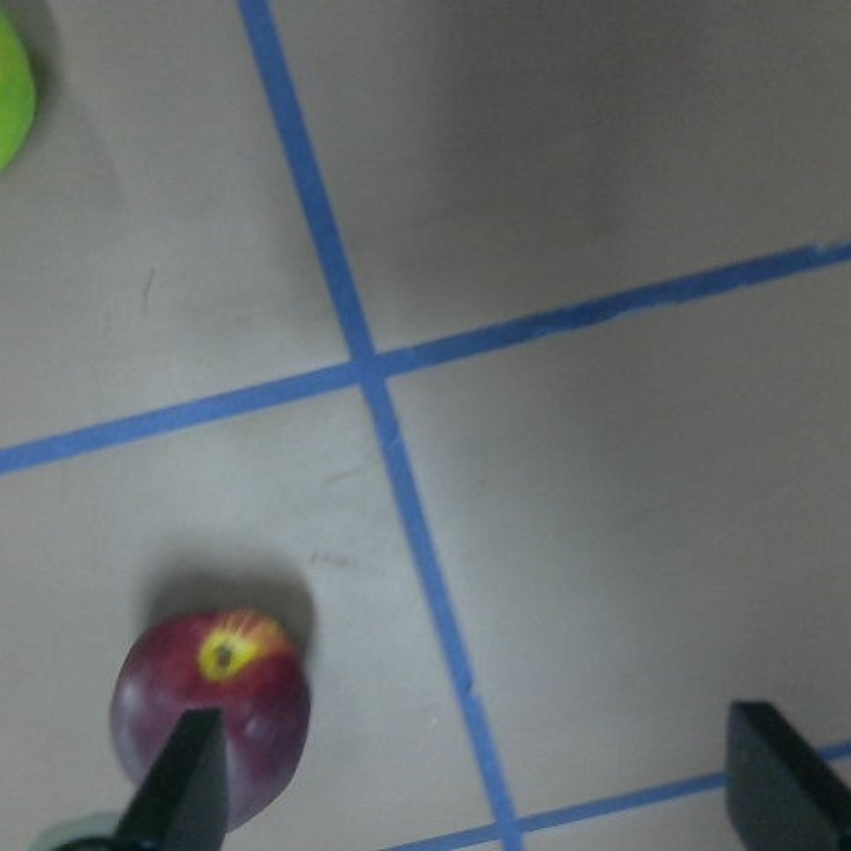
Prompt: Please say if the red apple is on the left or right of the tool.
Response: Left

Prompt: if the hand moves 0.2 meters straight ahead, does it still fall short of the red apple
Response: No

